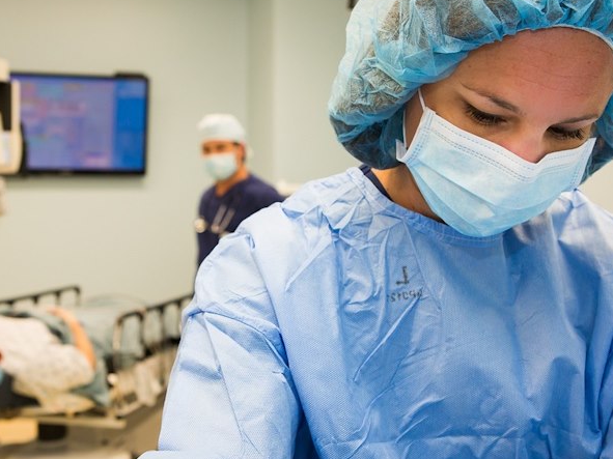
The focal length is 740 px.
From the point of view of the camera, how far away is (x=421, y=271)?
35.1 inches

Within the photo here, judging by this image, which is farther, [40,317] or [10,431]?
[10,431]

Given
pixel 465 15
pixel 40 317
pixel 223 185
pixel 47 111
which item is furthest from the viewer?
pixel 47 111

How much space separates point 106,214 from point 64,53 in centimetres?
104

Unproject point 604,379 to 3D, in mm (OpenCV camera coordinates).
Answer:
(343, 174, 900)

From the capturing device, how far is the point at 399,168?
1.01 m

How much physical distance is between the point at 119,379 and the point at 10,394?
47 centimetres

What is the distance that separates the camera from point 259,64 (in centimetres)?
472

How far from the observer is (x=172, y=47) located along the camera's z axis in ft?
15.6

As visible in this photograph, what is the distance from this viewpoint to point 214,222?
3524 millimetres

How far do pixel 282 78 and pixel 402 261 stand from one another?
3.70 m

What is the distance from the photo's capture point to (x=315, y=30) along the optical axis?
4.49 m

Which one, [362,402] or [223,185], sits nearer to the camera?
[362,402]

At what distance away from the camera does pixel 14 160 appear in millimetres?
2570

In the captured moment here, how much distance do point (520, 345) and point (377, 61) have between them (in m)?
0.37

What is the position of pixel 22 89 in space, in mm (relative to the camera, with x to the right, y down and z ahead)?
(-1700, -840, 4307)

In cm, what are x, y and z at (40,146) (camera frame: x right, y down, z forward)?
(-161, -51, 439)

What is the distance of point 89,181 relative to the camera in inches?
180

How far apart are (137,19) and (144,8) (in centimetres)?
8

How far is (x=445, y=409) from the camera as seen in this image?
83 centimetres

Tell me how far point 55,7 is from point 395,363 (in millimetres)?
4230

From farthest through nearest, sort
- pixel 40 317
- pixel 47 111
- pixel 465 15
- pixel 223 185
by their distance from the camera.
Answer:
pixel 47 111, pixel 223 185, pixel 40 317, pixel 465 15

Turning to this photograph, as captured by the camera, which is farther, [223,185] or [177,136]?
[177,136]
